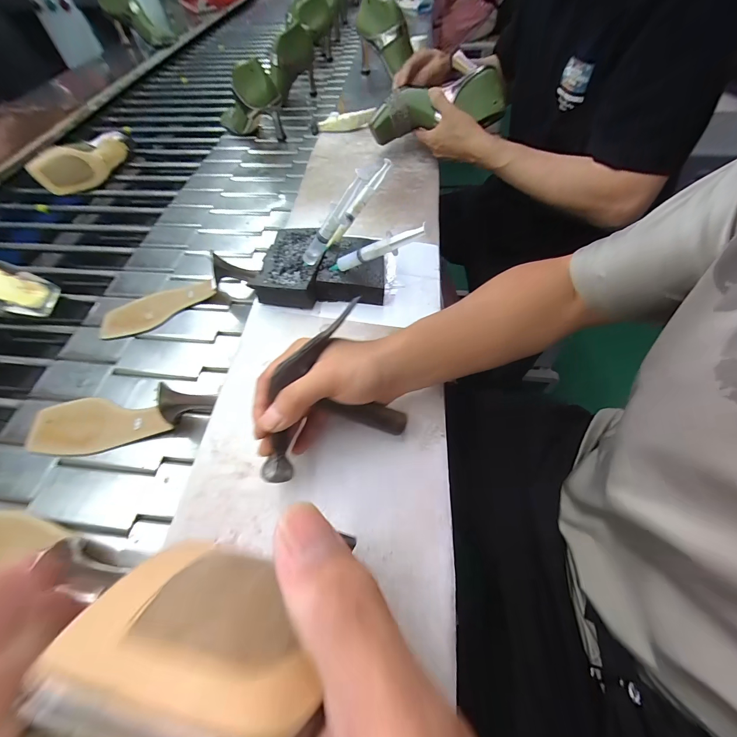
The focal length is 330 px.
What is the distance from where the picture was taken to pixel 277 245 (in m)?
0.469

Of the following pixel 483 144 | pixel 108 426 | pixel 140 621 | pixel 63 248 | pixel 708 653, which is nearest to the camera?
pixel 140 621

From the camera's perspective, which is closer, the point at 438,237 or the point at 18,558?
the point at 18,558

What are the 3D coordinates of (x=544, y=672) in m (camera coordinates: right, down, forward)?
(0.199, 0.344, 0.374)

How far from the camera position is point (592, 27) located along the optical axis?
48.9 cm

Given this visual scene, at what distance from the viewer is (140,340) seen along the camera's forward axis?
1.635 ft

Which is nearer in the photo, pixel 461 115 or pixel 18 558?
pixel 18 558

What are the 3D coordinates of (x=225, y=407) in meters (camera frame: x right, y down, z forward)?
(-0.158, 0.044, 0.370)

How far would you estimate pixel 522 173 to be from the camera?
52.1cm

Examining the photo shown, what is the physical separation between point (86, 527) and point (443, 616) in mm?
372

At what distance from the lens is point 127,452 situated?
15.65 inches

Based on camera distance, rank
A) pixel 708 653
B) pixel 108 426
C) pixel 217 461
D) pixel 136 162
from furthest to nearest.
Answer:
pixel 136 162 → pixel 108 426 → pixel 217 461 → pixel 708 653

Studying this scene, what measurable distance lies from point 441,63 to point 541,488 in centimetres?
75.5

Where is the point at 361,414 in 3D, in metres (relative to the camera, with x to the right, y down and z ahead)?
(-0.007, 0.043, 0.307)

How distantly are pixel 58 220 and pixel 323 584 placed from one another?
0.942m

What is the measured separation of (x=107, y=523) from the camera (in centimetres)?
35.5

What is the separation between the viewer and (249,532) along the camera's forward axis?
29.4 cm

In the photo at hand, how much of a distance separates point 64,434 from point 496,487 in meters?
0.577

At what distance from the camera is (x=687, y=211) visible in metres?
0.253

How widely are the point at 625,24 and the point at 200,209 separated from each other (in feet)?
2.450

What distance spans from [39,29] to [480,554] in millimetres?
2867

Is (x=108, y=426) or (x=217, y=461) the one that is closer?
(x=217, y=461)

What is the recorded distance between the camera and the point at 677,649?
22.0 cm
